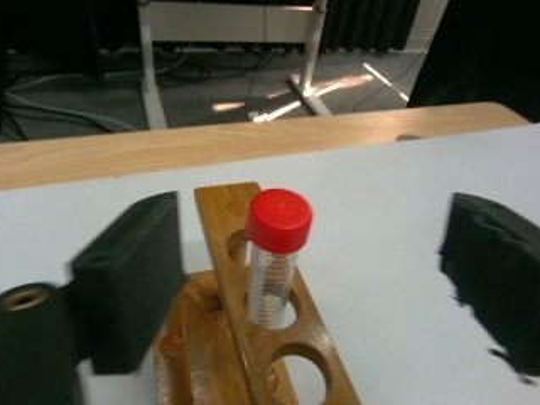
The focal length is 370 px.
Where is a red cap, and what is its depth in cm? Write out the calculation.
Pixel: (279, 210)
Opposite edges: (248, 215), (309, 226)
Apparent span = sqrt((309 - 248)^2 + (226 - 215)^2) = 62 px
Real span: about 2.0 cm
Distance from the camera = focal length * real span / apparent span = 370 * 2.0 / 62 = 11.9 cm
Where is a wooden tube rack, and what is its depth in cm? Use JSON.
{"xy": [216, 353], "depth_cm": 19.9}
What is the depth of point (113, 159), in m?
0.36
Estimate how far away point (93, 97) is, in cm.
157.1
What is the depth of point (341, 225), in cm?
30.9
